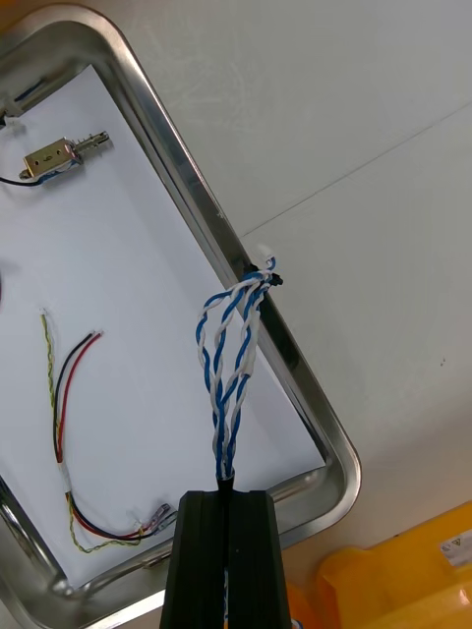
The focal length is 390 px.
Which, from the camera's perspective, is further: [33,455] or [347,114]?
[33,455]

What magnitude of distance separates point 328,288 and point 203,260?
84 millimetres

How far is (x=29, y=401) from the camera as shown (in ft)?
0.889

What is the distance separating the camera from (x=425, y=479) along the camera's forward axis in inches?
10.67

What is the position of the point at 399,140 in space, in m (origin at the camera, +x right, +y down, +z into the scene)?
(0.107, -0.109, 0.240)

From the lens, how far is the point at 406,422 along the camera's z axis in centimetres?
26.6

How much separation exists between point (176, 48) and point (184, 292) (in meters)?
0.151

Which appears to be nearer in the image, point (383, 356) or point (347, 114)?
point (347, 114)

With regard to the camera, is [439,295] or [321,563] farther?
[321,563]

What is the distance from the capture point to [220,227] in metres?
0.218

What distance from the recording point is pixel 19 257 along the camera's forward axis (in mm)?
256

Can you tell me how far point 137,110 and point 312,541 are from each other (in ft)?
1.023

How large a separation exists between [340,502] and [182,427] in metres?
0.113

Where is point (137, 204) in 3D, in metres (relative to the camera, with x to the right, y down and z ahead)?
(-0.058, -0.070, 0.249)

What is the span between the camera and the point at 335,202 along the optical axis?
0.247 meters

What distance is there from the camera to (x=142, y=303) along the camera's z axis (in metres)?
0.258

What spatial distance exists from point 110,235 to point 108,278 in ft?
0.093

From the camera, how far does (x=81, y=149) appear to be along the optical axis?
9.51 inches

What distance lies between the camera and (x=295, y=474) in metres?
0.269

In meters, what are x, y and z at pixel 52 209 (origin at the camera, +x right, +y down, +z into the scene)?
(-0.114, -0.068, 0.251)

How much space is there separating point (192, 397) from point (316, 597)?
175 millimetres
